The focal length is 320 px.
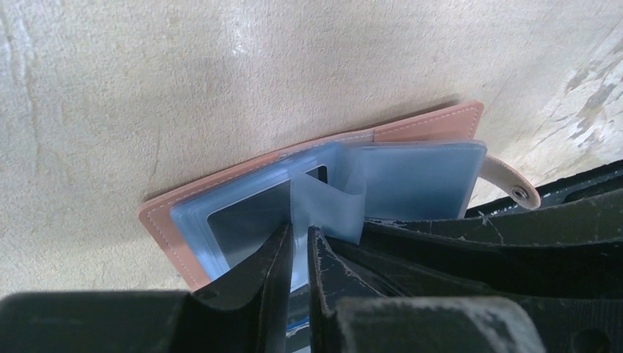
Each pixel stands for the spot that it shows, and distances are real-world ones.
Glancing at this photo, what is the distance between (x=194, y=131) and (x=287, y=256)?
5.6 centimetres

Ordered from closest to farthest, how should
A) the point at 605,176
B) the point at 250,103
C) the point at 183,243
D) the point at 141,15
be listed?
the point at 141,15, the point at 250,103, the point at 183,243, the point at 605,176

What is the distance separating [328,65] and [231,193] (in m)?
0.06

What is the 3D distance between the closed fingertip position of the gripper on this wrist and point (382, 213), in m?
0.04

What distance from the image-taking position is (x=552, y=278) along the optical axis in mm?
100

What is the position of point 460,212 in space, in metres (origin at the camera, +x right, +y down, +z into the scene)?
(0.072, 0.017, 0.158)

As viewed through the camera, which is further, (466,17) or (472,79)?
(472,79)

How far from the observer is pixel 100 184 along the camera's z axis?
10.9 cm

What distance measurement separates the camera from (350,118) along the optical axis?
0.14 m

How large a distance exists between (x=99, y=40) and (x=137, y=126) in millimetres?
27

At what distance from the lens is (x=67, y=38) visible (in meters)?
0.08

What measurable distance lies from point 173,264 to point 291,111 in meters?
0.09

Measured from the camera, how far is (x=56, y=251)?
12.0 cm

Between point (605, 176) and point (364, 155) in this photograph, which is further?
point (605, 176)

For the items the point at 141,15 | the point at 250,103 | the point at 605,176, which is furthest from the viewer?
the point at 605,176

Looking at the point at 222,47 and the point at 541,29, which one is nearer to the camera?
the point at 222,47

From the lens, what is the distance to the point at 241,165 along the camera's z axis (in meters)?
0.13

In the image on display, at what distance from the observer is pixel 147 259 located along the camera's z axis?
0.14 metres

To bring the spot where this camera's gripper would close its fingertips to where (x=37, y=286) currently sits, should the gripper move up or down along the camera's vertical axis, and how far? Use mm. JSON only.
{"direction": "down", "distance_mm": 19}

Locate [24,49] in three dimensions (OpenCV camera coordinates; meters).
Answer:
(-0.073, -0.032, 0.078)

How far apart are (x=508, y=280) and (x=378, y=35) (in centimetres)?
9.7

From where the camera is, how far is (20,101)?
85mm

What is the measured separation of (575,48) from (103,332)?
0.23m

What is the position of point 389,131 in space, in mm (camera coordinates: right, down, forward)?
(33, -22, 143)

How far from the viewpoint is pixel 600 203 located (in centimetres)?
9.9

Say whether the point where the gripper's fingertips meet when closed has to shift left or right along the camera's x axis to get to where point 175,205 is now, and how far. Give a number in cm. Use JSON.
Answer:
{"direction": "left", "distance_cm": 4.7}

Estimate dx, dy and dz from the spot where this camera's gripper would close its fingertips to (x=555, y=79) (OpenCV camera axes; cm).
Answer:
(14.7, -8.2, 3.4)
